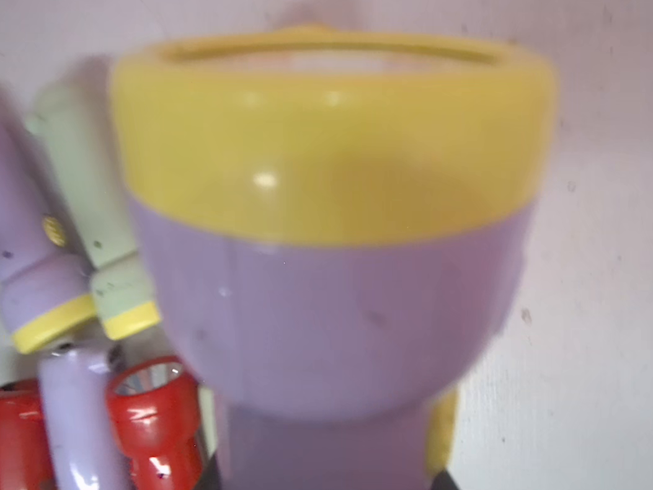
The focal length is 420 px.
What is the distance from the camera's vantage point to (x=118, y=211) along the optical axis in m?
0.203

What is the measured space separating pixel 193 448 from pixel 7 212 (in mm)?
146

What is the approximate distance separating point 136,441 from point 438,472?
0.575 ft

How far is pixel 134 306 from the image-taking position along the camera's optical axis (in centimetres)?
19.8

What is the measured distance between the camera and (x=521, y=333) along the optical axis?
234 millimetres

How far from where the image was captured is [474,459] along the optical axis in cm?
24.4

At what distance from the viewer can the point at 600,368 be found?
0.235 meters

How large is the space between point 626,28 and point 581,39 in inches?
0.93

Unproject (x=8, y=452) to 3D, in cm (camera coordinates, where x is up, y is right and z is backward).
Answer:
(-9.9, -16.4, -21.9)

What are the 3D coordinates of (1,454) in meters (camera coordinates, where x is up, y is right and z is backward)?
(-0.100, -0.167, -0.219)

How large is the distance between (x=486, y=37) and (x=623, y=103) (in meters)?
0.080

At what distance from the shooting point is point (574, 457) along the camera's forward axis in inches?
9.52

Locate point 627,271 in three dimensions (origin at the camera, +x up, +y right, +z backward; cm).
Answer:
(-1.3, 16.4, -22.8)

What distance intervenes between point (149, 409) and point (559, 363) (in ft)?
0.716

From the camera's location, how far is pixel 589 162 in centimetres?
22.2

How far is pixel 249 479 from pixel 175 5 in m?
0.227

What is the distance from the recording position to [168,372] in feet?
0.739

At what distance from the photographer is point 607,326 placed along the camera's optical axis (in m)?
0.232
